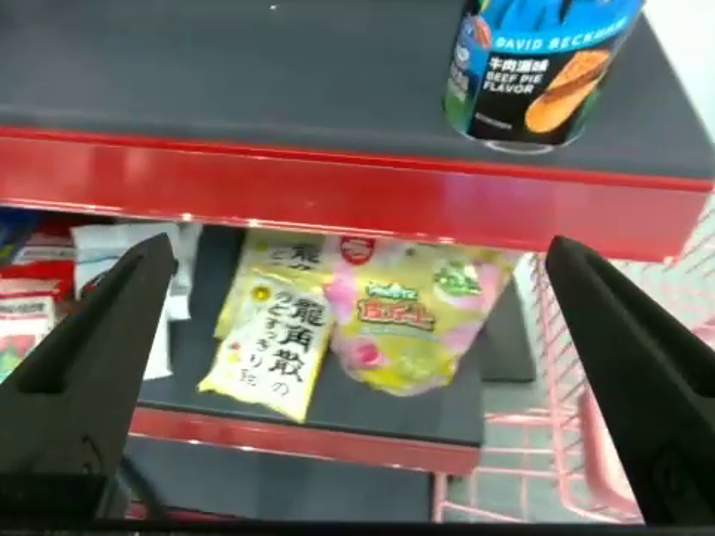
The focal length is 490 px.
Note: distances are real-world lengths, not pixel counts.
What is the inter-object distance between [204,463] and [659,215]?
2.900ft

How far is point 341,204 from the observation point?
22.5cm

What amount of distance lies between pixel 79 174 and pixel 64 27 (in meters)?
0.116

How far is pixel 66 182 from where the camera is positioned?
8.91 inches

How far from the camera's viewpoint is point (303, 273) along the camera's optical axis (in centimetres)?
64.7

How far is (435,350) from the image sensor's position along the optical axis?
518 millimetres

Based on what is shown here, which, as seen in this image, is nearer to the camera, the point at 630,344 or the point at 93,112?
the point at 630,344

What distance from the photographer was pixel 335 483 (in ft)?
2.922

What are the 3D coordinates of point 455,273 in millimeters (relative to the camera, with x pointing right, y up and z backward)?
(90, -5, -464)

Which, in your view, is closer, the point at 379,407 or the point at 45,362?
the point at 45,362

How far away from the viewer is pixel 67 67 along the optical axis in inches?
9.64

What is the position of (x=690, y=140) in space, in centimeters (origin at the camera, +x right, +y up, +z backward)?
(14.3, 5.5, -22.3)

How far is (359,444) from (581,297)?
1.605ft

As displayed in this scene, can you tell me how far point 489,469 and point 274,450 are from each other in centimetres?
65.4

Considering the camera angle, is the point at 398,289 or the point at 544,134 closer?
the point at 544,134

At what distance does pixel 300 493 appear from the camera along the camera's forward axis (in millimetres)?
879

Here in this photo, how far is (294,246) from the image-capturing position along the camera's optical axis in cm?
67.8

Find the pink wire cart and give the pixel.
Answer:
[602,453]
